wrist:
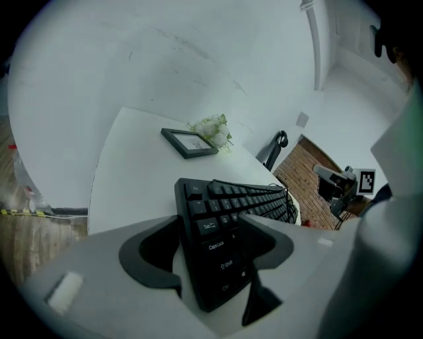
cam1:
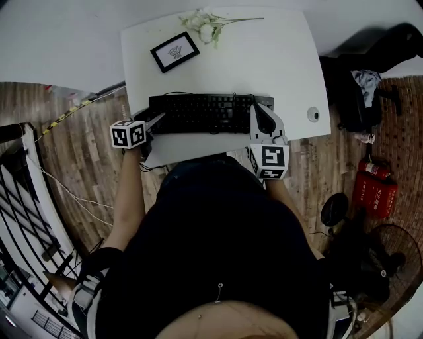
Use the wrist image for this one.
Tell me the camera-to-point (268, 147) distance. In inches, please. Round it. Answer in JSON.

{"answer_in": 48}

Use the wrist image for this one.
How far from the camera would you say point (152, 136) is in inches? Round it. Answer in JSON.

{"answer_in": 8}

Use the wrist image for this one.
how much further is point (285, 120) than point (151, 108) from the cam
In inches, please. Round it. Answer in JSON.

{"answer_in": 26}

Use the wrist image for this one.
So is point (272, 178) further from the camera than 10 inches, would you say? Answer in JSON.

{"answer": true}

